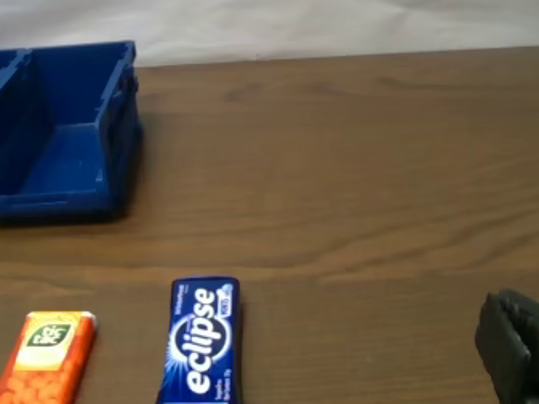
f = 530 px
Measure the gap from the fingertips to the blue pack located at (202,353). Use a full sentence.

The separation between the fingertips and the blue pack located at (202,353) measures 17.9 cm.

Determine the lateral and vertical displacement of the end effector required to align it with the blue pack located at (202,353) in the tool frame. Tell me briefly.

Move 2.1 cm left and 14.6 cm down.

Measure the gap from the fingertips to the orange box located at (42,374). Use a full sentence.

The separation between the fingertips and the orange box located at (42,374) measures 20.8 cm.

